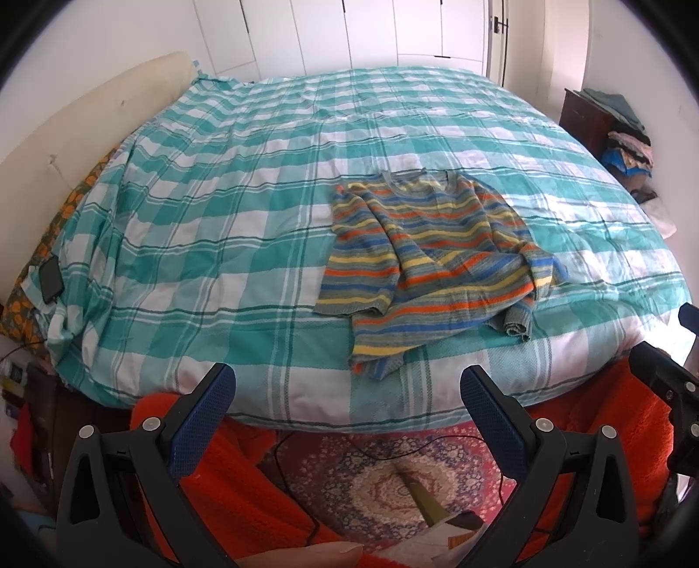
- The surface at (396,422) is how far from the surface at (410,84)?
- About 126.0 centimeters
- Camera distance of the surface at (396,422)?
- About 28.0 centimeters
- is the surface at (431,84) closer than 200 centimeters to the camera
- Yes
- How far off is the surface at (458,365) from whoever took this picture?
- About 28.0 centimeters
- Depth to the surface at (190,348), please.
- About 32.4 centimeters
